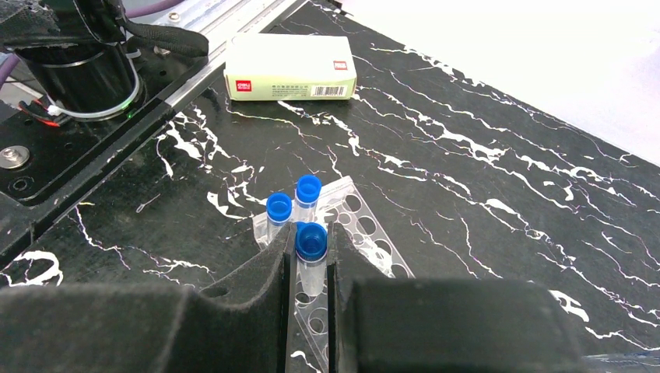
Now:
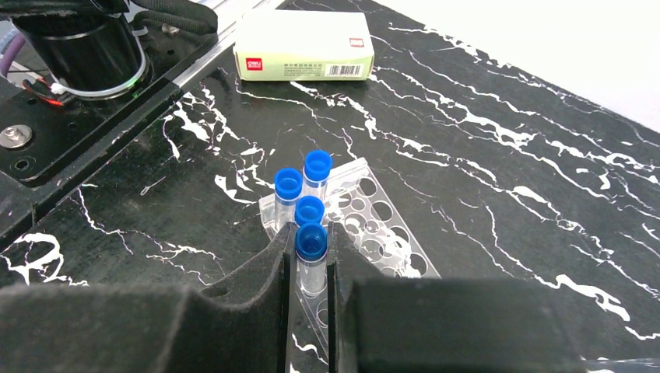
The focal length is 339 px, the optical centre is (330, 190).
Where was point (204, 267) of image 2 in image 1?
[198, 281]
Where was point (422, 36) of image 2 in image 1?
[402, 56]
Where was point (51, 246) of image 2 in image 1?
[51, 263]
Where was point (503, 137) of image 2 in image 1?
[477, 152]
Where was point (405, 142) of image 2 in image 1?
[386, 158]
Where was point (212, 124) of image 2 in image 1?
[203, 143]
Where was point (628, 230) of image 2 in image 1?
[589, 238]
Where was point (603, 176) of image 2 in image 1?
[567, 188]
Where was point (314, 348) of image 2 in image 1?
[302, 354]
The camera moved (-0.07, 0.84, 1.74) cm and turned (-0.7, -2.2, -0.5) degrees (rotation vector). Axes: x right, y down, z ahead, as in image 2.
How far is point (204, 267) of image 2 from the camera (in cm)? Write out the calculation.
Same point in image 1: (198, 281)
Lens distortion: small
Corrected for the turn = (198, 281) rotated by (0.7, 2.2, 0.5) degrees = (212, 274)
Shift in x = 212 - 204 = 8 px, too small to triangulate
Depth ~ 21.2 cm
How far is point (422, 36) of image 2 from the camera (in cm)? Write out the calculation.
Same point in image 1: (402, 56)
Lens distortion: small
Corrected for the turn = (402, 56) rotated by (0.7, 2.2, 0.5) degrees = (417, 51)
Shift in y = 51 - 36 = 15 px
Pixels from centre = 51 - 190 = -139 px
Depth = (focal length * move down - pixels from centre * move ahead) / shift = (339 * 0.84 - (-139) * 1.74) / 15 = (284.76 - (-241.86)) / 15 = 526.62 / 15 = 35.1 cm
